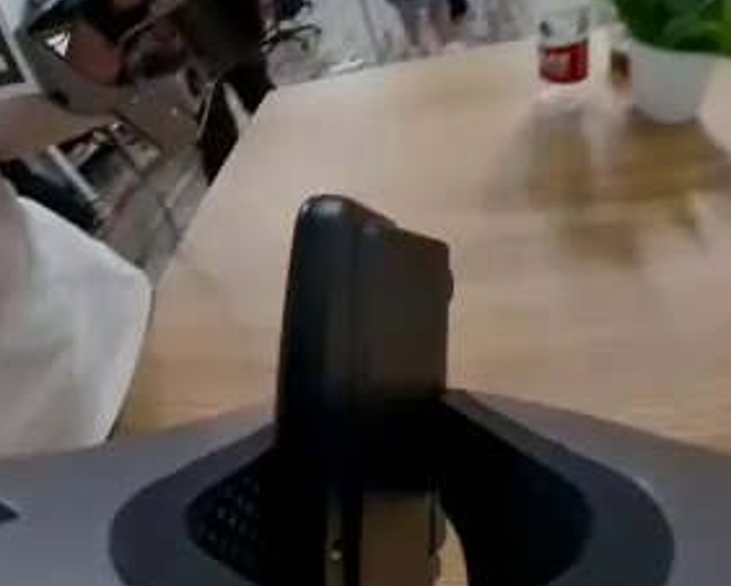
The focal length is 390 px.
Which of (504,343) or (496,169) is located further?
(496,169)

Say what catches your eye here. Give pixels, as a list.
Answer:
- calculator [359, 423]

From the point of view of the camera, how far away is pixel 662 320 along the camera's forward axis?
24.0cm

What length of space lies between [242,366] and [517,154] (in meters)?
0.34

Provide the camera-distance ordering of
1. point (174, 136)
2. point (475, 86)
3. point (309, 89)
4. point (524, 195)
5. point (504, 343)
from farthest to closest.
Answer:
point (309, 89) > point (475, 86) > point (524, 195) > point (504, 343) > point (174, 136)

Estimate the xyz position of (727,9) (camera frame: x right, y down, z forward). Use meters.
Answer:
(0.335, -0.241, 0.211)

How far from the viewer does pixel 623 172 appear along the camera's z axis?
315mm

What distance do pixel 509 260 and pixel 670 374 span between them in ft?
0.49

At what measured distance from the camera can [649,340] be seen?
238mm

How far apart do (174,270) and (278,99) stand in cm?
37.4

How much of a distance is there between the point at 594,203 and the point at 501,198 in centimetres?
8.6

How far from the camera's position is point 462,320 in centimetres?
29.9

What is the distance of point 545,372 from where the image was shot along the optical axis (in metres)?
0.26

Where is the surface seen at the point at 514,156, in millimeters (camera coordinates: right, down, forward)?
(156, -138, 373)

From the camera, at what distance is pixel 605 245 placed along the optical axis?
28.6cm

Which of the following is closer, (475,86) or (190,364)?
(190,364)

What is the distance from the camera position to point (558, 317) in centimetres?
27.2

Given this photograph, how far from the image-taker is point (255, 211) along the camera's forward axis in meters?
0.47
